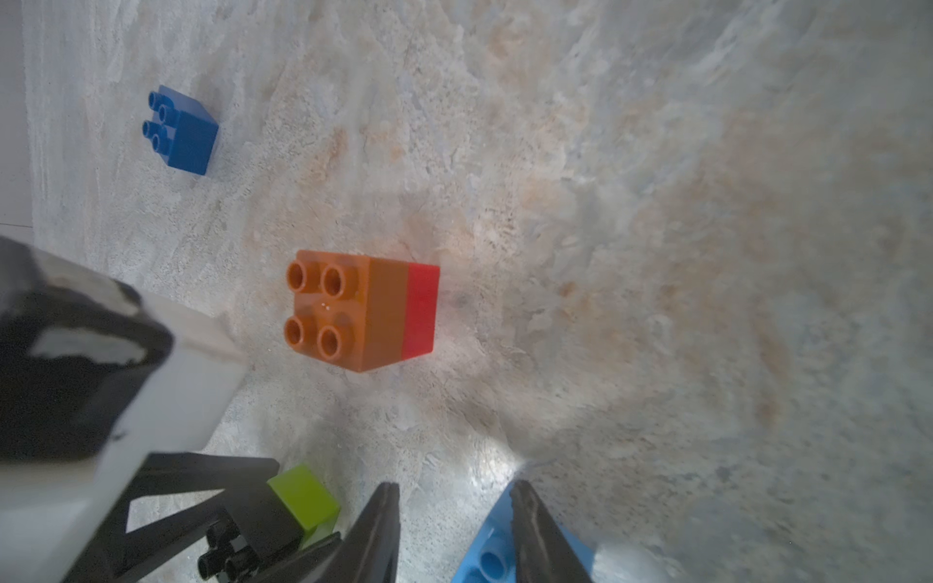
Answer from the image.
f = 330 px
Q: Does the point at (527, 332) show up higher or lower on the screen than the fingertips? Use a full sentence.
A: In the picture, the point at (527, 332) appears higher than the fingertips.
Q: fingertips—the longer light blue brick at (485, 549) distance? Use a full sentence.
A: The gap from the gripper tips to the longer light blue brick at (485, 549) is around 1.9 centimeters.
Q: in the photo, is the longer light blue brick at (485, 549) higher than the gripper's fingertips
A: No.
